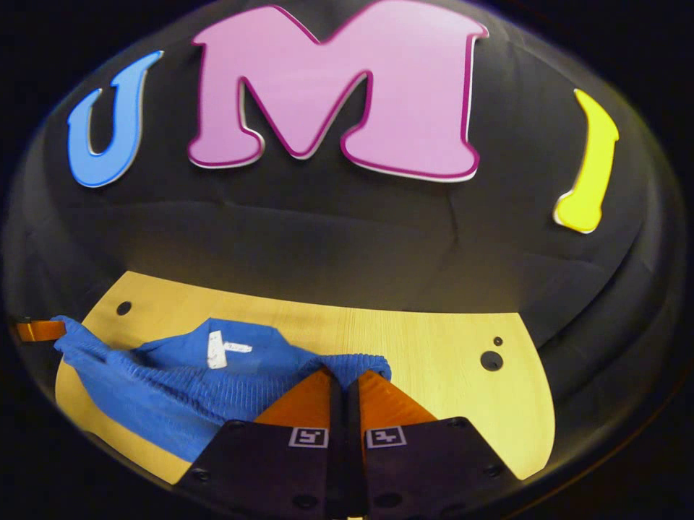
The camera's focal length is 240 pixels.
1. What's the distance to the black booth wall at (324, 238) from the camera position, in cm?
About 32 cm
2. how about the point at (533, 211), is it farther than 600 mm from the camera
No
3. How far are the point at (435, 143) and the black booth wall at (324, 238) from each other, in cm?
About 20 cm
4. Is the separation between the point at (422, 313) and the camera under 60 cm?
Yes
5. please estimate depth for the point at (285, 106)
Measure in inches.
About 7 in
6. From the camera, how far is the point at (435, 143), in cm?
About 20 cm
